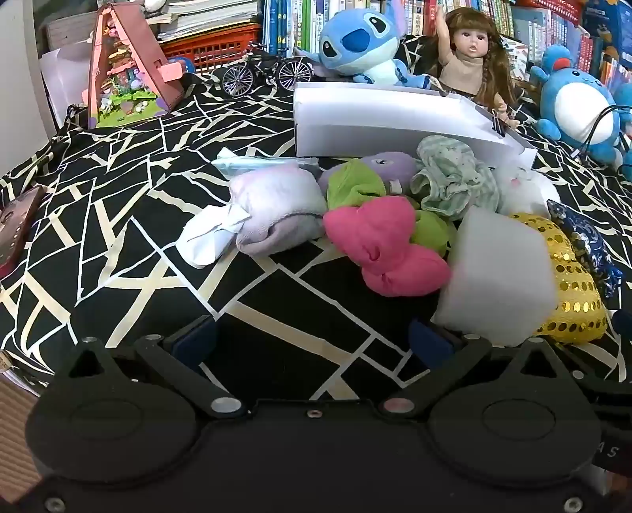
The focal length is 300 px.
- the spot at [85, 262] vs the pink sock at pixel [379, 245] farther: the spot at [85, 262]
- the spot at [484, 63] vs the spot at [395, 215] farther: the spot at [484, 63]
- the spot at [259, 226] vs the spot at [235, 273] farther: the spot at [235, 273]
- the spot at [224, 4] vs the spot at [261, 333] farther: the spot at [224, 4]
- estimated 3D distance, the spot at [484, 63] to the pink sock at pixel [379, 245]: 54.0 centimetres
